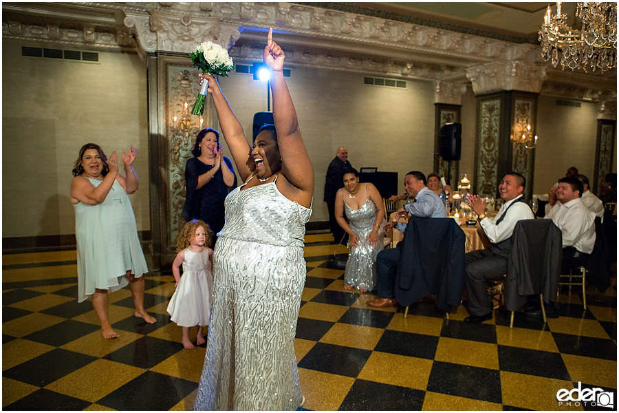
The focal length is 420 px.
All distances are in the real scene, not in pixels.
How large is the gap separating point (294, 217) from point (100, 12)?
5109 millimetres

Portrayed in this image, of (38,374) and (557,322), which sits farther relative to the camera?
(557,322)

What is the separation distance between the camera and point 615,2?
12.1 feet

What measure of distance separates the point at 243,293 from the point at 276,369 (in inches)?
14.0

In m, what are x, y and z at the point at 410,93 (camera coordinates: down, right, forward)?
(-2.49, 2.22, 9.22)

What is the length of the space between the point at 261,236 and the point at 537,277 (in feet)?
8.88

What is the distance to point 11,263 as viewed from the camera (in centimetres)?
559

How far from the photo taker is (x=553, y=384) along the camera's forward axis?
8.11 ft

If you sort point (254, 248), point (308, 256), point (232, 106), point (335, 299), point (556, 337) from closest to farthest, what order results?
point (254, 248), point (556, 337), point (335, 299), point (308, 256), point (232, 106)

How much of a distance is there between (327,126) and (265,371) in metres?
7.03

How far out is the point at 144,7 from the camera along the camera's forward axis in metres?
4.95

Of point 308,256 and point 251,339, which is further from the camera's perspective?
point 308,256

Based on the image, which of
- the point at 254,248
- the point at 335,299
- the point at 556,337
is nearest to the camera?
the point at 254,248

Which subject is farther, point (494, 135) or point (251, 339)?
point (494, 135)

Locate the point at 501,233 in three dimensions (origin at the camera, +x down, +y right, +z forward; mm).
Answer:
(219, 1593, 3475)

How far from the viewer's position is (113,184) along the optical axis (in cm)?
312

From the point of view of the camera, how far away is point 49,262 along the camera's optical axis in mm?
5633

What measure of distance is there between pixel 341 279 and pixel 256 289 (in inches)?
128

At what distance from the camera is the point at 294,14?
591 centimetres

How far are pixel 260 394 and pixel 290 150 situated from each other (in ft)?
3.28

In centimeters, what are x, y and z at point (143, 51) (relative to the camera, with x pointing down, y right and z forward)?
(-202, -216, 545)

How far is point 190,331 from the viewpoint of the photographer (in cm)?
329

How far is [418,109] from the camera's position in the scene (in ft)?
30.7
